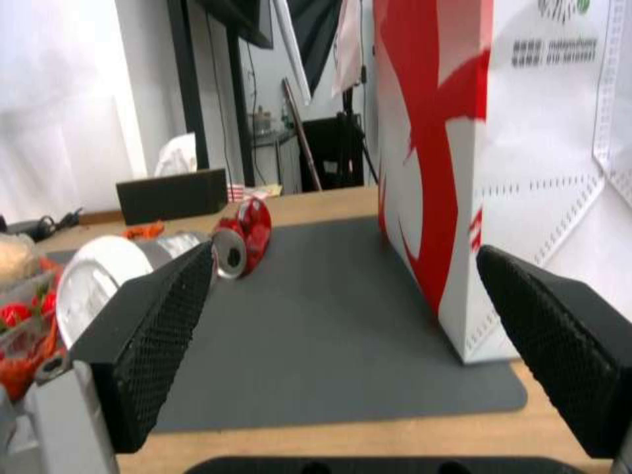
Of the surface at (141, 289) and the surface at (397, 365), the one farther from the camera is the surface at (397, 365).
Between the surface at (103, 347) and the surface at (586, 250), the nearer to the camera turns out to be the surface at (103, 347).
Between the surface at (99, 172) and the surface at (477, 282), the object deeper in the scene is the surface at (99, 172).
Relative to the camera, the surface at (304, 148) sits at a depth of 266.9 cm.
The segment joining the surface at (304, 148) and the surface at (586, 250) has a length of 254.1 cm.
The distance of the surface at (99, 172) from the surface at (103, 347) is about 91.2 cm.
